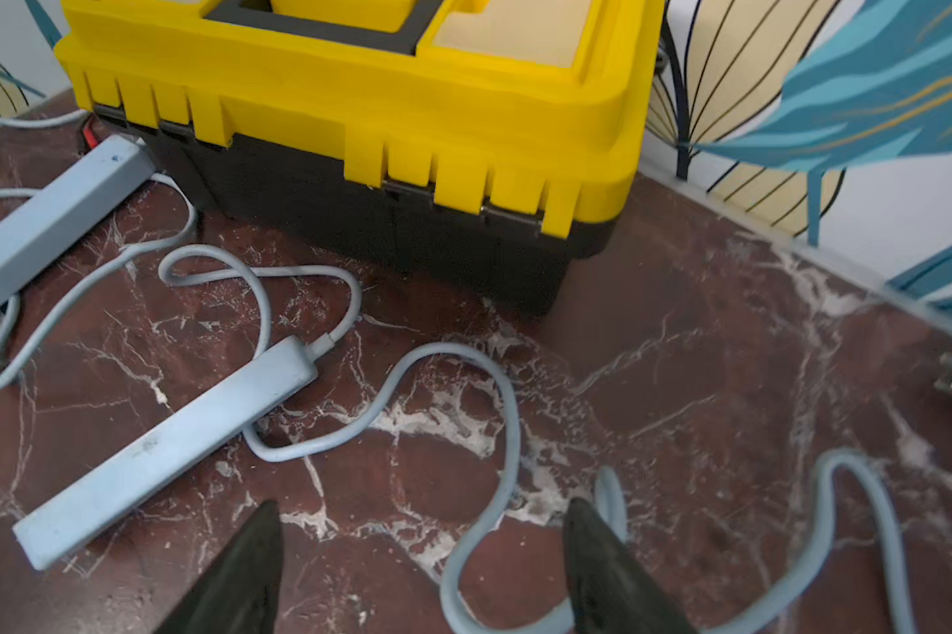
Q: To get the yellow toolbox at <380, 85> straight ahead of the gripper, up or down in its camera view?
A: Up
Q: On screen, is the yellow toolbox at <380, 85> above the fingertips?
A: Yes
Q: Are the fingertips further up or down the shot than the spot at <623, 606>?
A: Up
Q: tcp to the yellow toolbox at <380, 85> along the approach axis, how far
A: ~16.4 centimetres
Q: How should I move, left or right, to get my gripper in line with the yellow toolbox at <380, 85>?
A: Left
